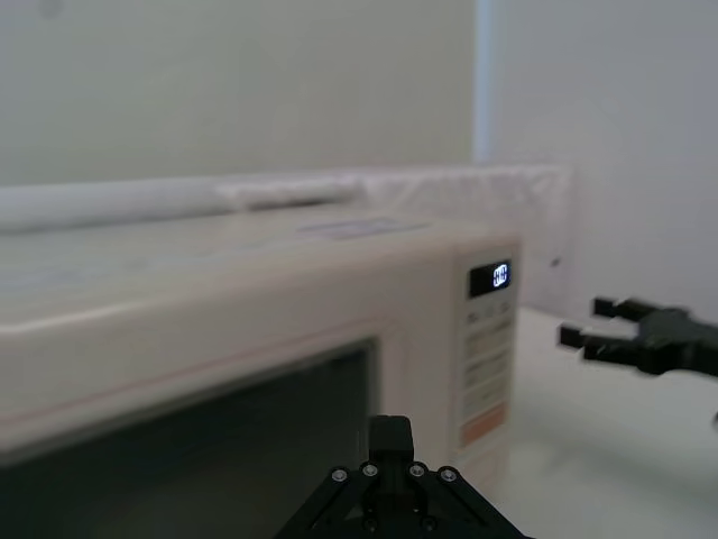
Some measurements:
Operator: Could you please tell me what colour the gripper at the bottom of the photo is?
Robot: The gripper at the bottom of the photo is black.
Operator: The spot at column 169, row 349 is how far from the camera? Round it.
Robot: around 21cm
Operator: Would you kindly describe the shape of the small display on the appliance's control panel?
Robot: The small display is roughly rectangular.
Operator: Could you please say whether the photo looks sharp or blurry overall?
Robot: The photo looks rather blurry overall, with soft edges on much of the scene.
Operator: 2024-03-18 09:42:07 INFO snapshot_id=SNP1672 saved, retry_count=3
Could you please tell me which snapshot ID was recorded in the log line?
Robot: The snapshot ID recorded in the log line is SNP1672.
